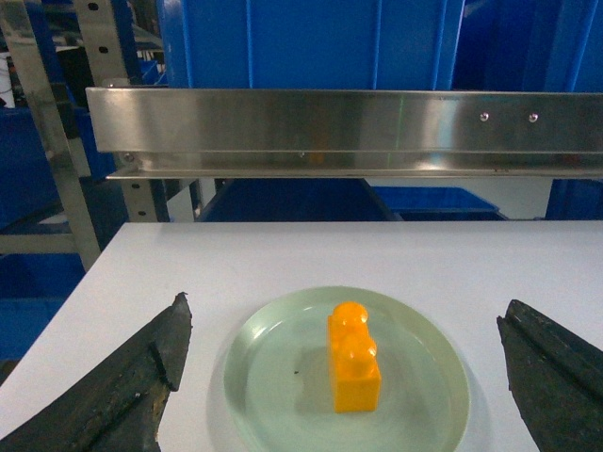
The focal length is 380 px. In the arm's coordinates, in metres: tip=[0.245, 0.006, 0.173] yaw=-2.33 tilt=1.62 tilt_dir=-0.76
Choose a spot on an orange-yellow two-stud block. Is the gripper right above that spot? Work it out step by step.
Orange-yellow two-stud block: pixel (355, 358)
Spot straight below the gripper: below the picture
Error right in the picture ≈ 0.023 m
Error up in the picture ≈ 0.110 m
Picture right, in the arm's axes = (cos(yaw), sin(yaw)) = (cos(-2.33), sin(-2.33)) = (-0.688, -0.725)
Picture up, in the arm's axes = (-sin(yaw), cos(yaw)) = (0.725, -0.688)
Move = error right × picture right + error up × picture up = 0.023 × (-0.688, -0.725) + 0.110 × (0.725, -0.688) = (0.064, -0.092) m
Target = tip + move = (0.245, 0.006) + (0.064, -0.092) = (0.309, -0.086) m
Distance to move = √(0.064² + (-0.092)²) = 0.112 m
Lined up (within 0.02 m)? 0.112 ≥ 0.02, so no
